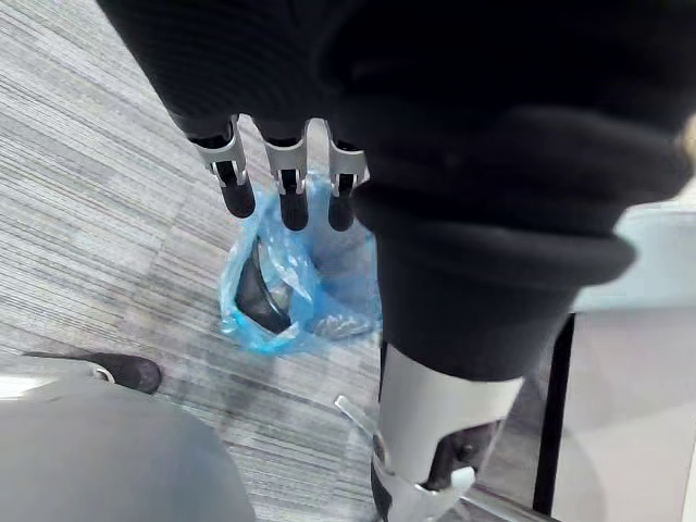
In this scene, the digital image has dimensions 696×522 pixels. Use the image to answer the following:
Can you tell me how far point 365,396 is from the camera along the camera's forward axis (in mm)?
699

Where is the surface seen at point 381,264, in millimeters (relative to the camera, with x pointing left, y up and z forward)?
(-6, 2, 76)

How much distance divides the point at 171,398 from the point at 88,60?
1.867 ft

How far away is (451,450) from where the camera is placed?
0.283ft

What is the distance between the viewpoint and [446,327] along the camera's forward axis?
0.066 metres

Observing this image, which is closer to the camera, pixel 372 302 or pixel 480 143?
pixel 480 143

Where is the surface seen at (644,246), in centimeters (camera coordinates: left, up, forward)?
(-40.0, 3.5, 45.1)

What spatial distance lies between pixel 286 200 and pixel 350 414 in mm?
613

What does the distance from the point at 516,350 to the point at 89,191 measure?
2.114ft

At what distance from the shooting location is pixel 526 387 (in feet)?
3.155

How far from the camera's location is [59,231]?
1.591ft

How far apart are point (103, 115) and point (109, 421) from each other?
0.540 m

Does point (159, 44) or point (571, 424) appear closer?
point (159, 44)

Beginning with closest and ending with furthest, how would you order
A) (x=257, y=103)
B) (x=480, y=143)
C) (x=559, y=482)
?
(x=480, y=143), (x=257, y=103), (x=559, y=482)

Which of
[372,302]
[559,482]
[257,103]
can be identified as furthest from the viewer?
[559,482]

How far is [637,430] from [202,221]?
1.103 m

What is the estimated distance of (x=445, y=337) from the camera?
6.8 centimetres

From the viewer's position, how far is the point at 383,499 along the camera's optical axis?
105mm

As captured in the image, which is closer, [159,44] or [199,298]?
[159,44]

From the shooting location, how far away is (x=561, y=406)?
96.3 cm

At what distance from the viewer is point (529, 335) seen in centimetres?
6.6

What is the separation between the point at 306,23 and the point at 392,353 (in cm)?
6.9

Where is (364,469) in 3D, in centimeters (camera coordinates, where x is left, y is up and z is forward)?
(-1.9, -40.9, 67.8)
